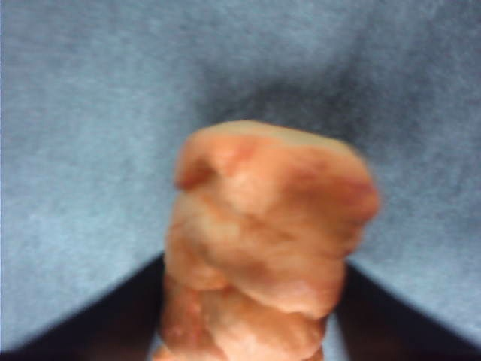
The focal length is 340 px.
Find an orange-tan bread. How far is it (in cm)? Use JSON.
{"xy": [276, 202], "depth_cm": 7.7}
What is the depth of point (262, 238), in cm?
7.8
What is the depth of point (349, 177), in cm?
7.8
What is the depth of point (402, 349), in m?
0.066
